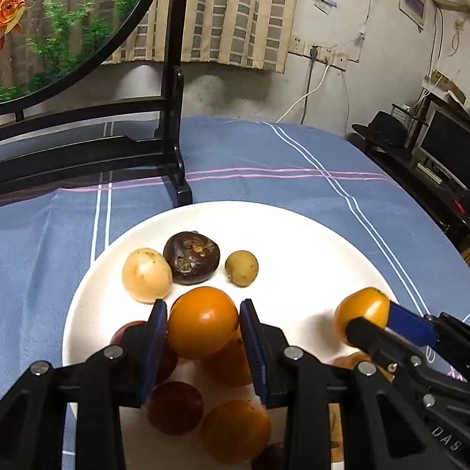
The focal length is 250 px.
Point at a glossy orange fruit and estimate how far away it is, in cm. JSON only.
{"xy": [202, 323], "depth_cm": 11.5}
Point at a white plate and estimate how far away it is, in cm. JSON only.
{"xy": [304, 243], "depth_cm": 22.3}
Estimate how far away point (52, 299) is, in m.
0.17
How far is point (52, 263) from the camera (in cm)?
19.5
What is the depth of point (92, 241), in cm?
22.6
